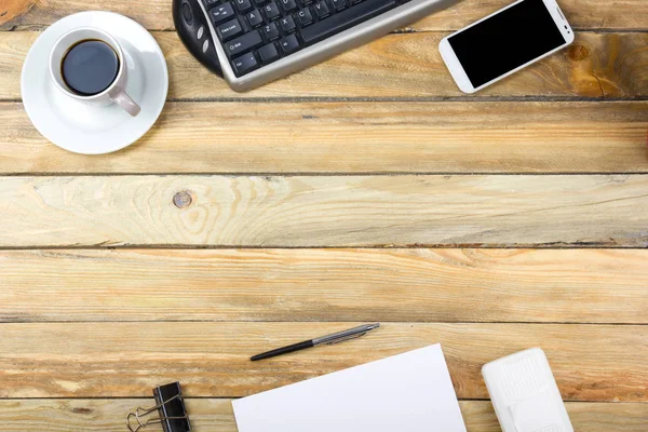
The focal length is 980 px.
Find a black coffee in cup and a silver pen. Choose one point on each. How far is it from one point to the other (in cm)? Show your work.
Black coffee in cup: pixel (90, 67), depth ≈ 94.7 cm
Silver pen: pixel (320, 341), depth ≈ 97.8 cm
Gap in the image plane ≈ 34.9 cm
Depth gap = 97.8 - 94.7 = 3.1 cm
Straight-line distance = √(gap in the image plane² + depth gap²) = √(34.9² + 3.1²) = 35.0 cm
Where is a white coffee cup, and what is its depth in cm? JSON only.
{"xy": [112, 89], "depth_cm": 92.9}
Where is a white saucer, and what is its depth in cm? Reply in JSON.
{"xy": [82, 116], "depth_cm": 97.5}
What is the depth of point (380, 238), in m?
0.997
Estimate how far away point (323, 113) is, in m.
1.001
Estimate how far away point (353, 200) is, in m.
0.998
